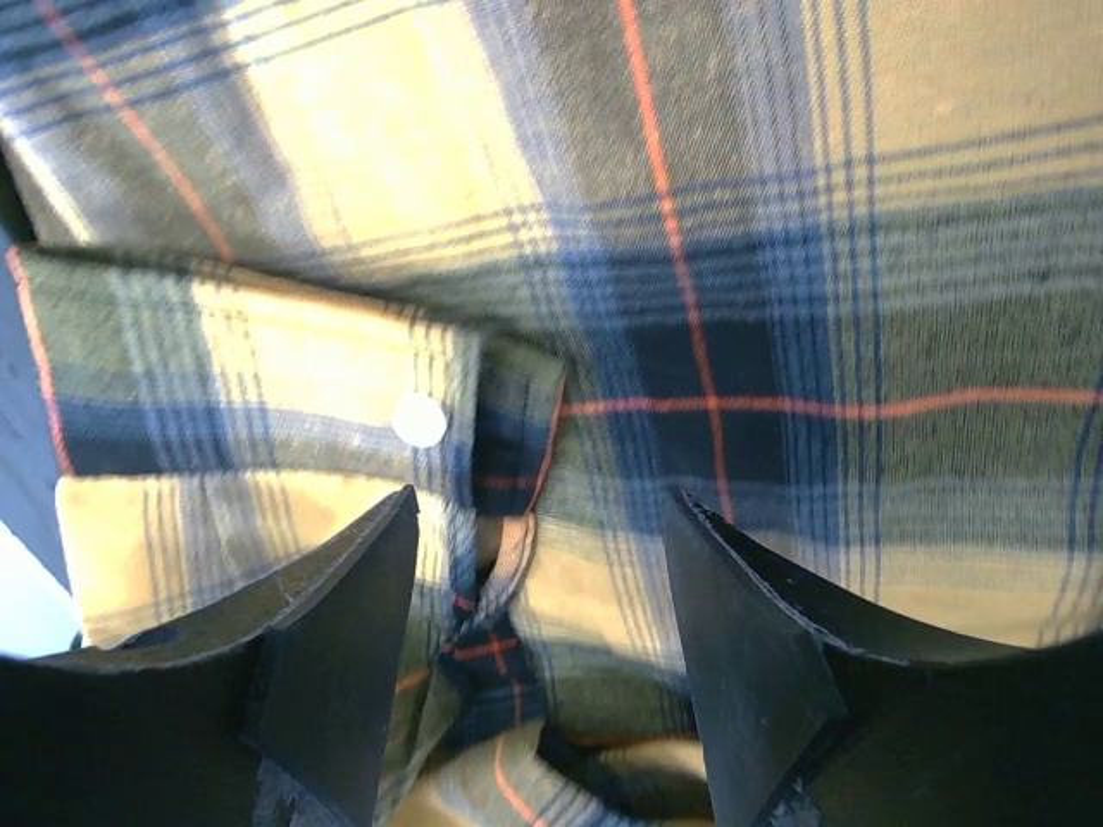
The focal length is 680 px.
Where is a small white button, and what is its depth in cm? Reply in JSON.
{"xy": [419, 419], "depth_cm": 15.3}
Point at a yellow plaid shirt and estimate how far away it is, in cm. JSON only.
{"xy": [776, 259], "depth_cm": 12.0}
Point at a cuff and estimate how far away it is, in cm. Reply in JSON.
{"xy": [259, 397], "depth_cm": 15.4}
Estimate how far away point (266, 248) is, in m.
0.15
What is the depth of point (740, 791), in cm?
9.4
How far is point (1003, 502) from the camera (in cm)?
13.4
